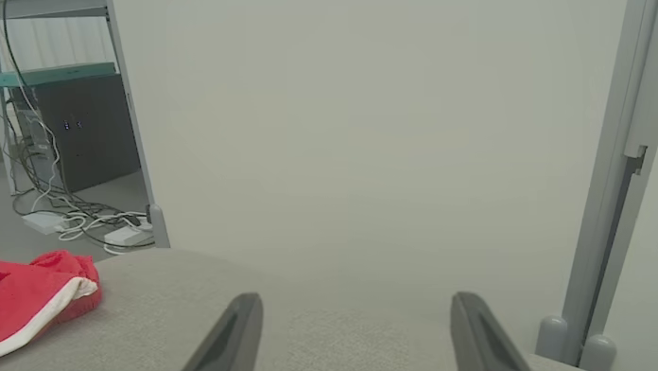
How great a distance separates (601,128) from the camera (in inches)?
22.78

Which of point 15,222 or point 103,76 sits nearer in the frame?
point 15,222

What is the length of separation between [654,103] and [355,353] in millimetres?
440

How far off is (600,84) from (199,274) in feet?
1.761

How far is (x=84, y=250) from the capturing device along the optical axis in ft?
5.154

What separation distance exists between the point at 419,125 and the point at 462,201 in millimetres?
132

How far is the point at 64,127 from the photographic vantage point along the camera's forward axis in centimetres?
216.6

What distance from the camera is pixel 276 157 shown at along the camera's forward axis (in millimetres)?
924

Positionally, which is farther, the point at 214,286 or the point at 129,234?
the point at 129,234

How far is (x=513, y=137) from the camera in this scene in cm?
64.6

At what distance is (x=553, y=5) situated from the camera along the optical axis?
0.583 metres

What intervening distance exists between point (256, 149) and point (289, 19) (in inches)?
9.86

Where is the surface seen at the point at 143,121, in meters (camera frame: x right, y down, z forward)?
(-0.436, -0.145, 1.144)

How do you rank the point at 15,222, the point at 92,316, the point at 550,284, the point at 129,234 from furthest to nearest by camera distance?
the point at 15,222 → the point at 129,234 → the point at 550,284 → the point at 92,316

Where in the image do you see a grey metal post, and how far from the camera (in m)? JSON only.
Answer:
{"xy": [632, 120], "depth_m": 0.557}

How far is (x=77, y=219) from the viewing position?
6.032 ft

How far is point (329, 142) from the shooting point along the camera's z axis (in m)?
0.836

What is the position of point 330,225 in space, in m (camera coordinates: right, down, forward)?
(0.000, 0.076, 0.888)
